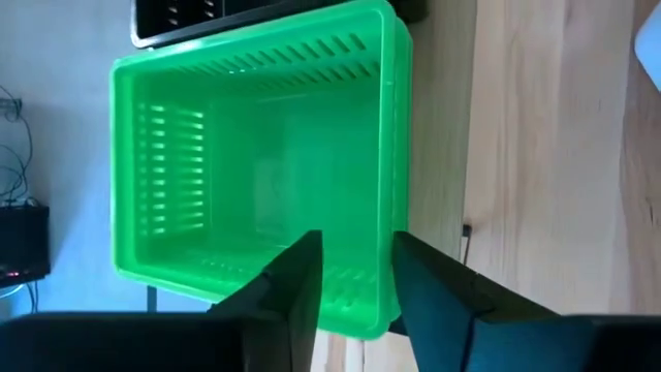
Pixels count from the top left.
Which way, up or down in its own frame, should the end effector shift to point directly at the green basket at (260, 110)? up
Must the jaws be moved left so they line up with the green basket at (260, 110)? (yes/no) yes
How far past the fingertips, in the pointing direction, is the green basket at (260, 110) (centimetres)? 12.2
